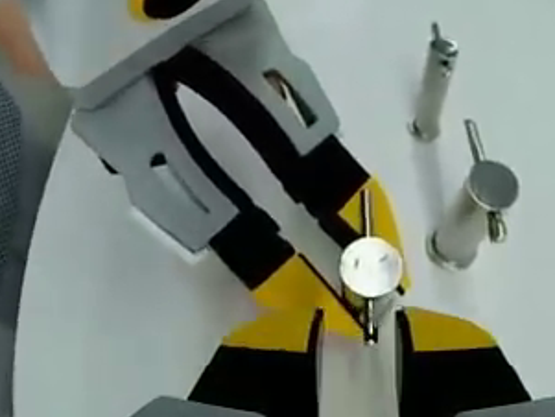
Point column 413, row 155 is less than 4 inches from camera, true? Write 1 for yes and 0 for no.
0
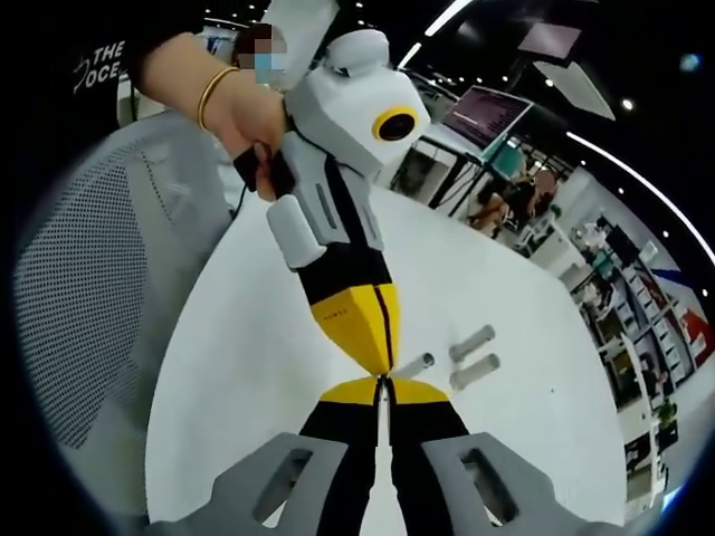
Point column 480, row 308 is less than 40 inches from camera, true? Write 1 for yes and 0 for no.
1
